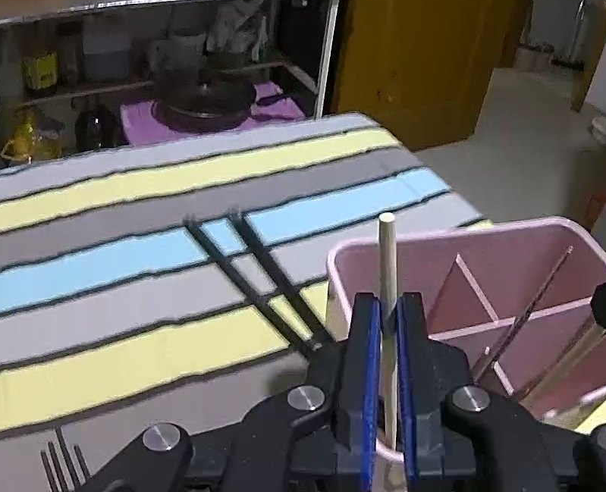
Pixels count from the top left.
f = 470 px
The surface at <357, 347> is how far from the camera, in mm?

97

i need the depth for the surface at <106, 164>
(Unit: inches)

18.7

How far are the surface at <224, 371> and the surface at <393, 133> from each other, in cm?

160.9

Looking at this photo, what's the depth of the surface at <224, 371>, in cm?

31.0

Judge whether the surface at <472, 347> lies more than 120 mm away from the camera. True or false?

true

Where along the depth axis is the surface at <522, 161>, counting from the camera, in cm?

197.4

